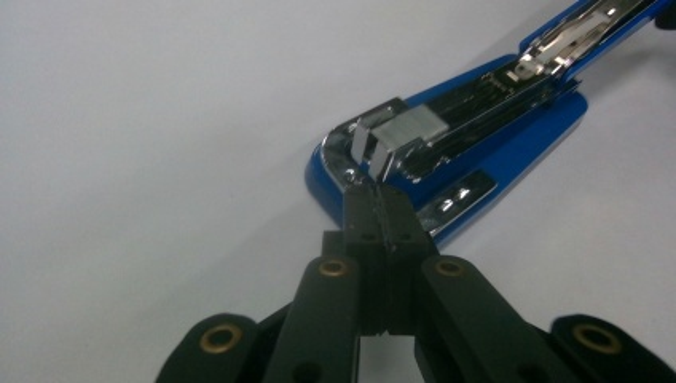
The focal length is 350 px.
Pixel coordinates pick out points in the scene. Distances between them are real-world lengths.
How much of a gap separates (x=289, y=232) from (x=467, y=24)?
0.564 ft

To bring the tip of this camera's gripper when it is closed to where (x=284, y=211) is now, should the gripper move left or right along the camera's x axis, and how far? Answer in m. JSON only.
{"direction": "left", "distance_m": 0.029}

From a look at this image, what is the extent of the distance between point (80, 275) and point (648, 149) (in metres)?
0.24

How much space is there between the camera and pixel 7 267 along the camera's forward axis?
0.11m

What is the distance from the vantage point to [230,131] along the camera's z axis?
0.477 feet

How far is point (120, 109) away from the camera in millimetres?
147

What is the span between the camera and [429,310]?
0.07 meters

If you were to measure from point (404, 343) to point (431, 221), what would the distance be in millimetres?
39

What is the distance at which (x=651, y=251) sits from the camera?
0.13 m

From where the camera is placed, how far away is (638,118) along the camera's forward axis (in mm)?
174

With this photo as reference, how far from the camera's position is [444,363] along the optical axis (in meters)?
0.06

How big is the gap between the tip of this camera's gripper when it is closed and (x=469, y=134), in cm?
4.6

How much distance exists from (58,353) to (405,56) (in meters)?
0.19

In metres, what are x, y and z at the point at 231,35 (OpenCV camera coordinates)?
(-0.056, -0.082, 0.181)

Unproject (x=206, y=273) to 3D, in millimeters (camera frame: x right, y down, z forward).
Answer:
(-43, 27, 112)

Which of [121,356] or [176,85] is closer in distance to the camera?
[121,356]

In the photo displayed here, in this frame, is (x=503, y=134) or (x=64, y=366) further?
(x=503, y=134)

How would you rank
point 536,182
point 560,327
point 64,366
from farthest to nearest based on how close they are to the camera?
point 536,182
point 64,366
point 560,327

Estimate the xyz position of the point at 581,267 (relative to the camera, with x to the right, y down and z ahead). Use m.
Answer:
(0.089, 0.028, 0.125)

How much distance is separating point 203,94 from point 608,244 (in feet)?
0.58

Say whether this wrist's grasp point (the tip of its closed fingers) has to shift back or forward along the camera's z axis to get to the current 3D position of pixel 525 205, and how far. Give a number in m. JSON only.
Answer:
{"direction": "forward", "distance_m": 0.024}

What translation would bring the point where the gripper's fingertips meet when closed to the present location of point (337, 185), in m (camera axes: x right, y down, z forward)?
(-0.010, -0.009, 0.007)

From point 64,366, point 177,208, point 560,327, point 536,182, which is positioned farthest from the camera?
point 536,182

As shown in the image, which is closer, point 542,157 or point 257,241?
point 257,241

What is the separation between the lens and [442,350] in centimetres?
6.4

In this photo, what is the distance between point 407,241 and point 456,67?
142 mm

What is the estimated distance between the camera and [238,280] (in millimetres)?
112
